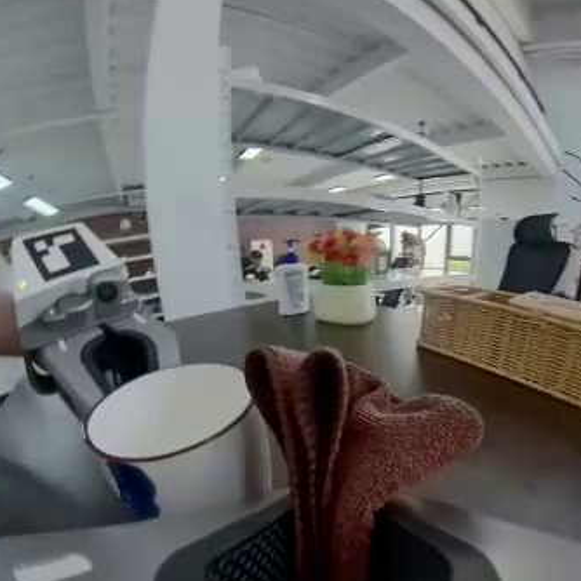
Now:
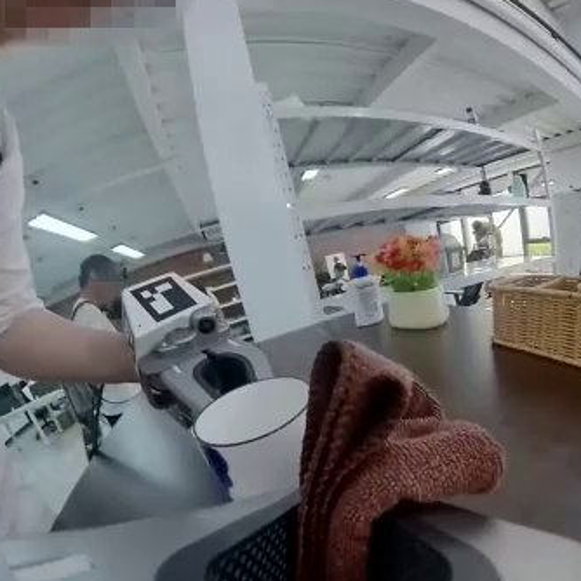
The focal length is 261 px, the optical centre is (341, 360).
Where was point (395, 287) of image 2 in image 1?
[325, 279]
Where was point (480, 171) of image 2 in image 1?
[419, 184]
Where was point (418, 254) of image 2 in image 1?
[353, 248]
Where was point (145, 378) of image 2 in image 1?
[27, 353]
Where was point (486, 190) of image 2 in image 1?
[420, 202]
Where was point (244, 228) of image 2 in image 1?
[172, 197]
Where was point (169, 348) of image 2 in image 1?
[57, 318]
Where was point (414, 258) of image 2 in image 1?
[349, 251]
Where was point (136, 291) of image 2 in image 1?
[30, 240]
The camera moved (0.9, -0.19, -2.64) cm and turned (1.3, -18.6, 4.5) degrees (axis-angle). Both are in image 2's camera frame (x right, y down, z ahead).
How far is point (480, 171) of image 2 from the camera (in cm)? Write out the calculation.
In image 1: (419, 184)
Lens distortion: too large to triangulate
Depth ≈ 205.7 cm
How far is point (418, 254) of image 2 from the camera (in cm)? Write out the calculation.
In image 1: (353, 248)
Lens distortion: too large to triangulate
Depth ≈ 45.8 cm
